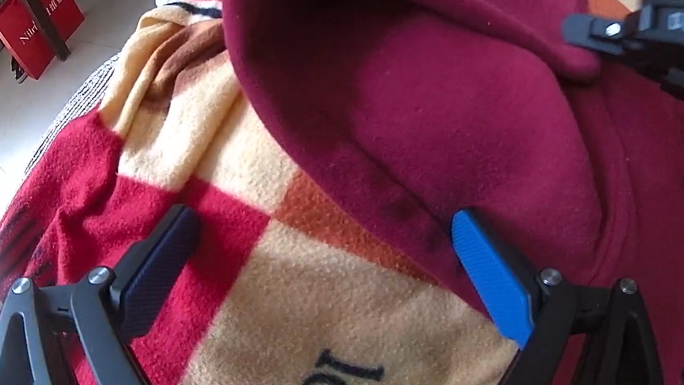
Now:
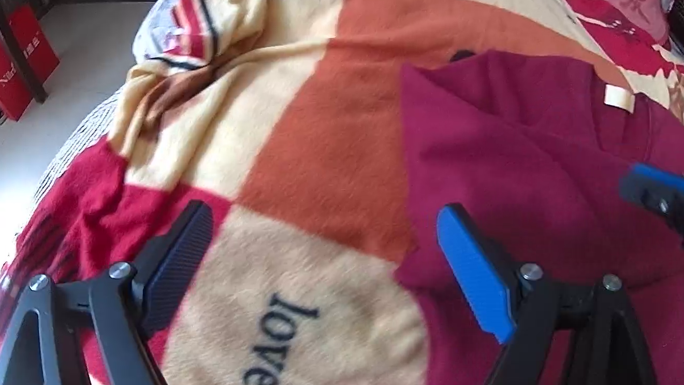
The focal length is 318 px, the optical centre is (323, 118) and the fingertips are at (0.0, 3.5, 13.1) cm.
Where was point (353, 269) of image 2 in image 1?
[430, 313]
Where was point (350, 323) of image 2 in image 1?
[419, 382]
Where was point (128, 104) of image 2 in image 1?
[132, 61]
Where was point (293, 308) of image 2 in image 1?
[349, 368]
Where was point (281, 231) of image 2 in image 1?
[339, 264]
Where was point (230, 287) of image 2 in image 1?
[262, 338]
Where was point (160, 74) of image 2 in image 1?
[178, 23]
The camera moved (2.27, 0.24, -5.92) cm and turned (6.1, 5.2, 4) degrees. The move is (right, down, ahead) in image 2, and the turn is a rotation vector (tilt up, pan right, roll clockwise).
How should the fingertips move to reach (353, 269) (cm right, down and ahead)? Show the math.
In image 1: (430, 313)
Lens distortion: too large to triangulate
Depth: about 15.4 cm
Right of the camera: about 1.6 cm
Down from the camera: about 8.0 cm
From the fingertips = (right, down, depth) - fingertips = (1.6, 8.0, 15.4) - (0.0, 3.5, 13.1) = (1.6, 4.5, 2.3) cm
Is that point where the fingertips would close? no
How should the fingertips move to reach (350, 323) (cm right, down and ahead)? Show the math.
In image 1: (419, 382)
Lens distortion: too large to triangulate
Depth: about 13.7 cm
Right of the camera: about 1.4 cm
Down from the camera: about 10.4 cm
From the fingertips = (right, down, depth) - fingertips = (1.4, 10.4, 13.7) - (0.0, 3.5, 13.1) = (1.4, 6.9, 0.6) cm
Is that point where the fingertips would close? no
